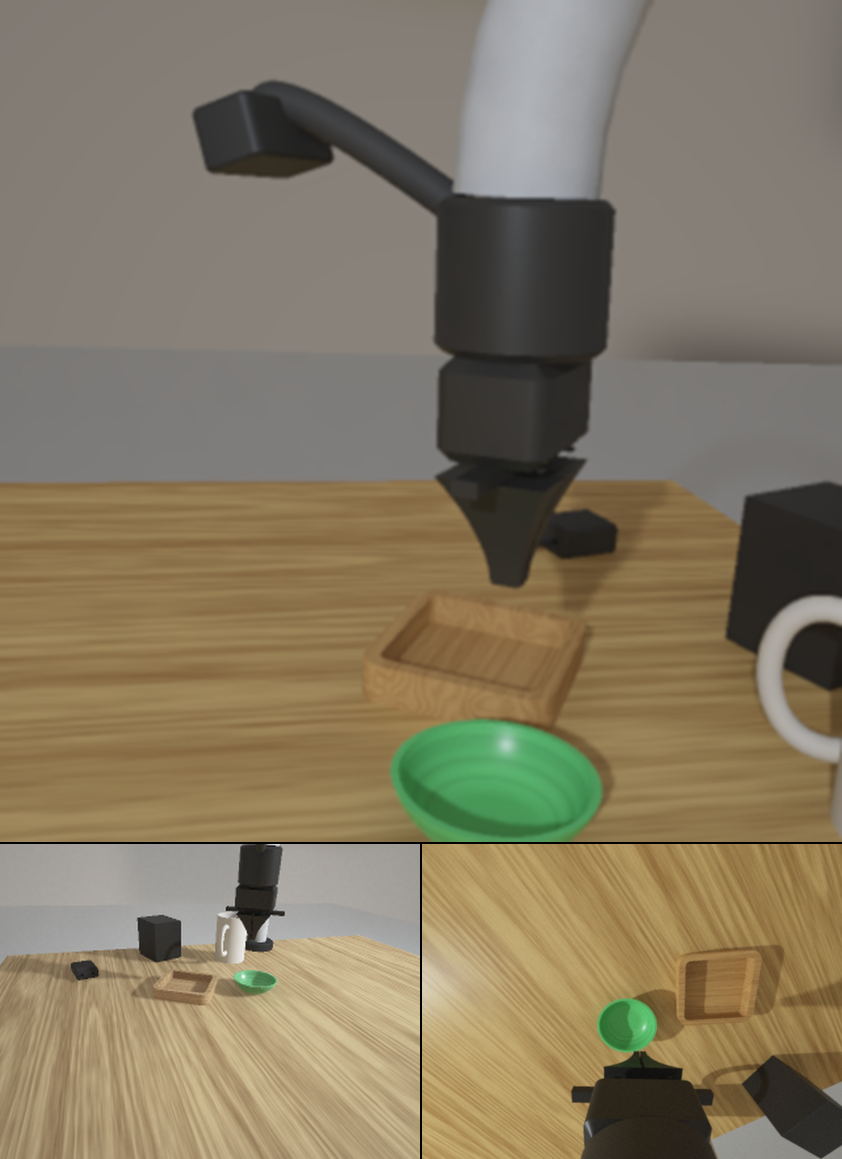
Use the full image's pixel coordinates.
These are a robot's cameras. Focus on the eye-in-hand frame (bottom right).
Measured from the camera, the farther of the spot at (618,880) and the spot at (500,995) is the spot at (500,995).
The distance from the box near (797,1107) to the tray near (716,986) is 0.173 meters.
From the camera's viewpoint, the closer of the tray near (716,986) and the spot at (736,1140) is the tray near (716,986).
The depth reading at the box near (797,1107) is 0.216 meters.
